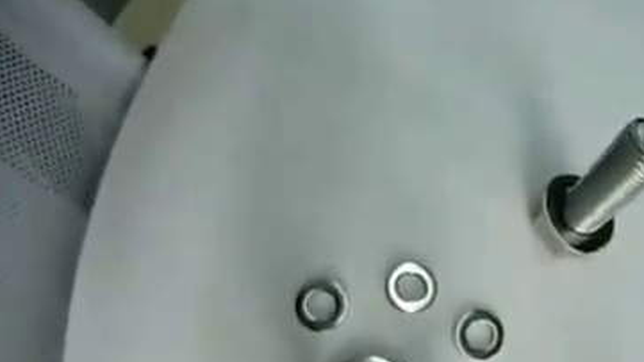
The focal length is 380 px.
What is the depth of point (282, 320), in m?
0.14
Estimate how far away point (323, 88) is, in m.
0.18
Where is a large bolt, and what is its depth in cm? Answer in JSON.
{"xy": [580, 204], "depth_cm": 12.3}
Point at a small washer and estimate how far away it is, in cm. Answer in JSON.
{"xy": [409, 270], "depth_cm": 14.3}
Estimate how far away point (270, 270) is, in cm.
14.5
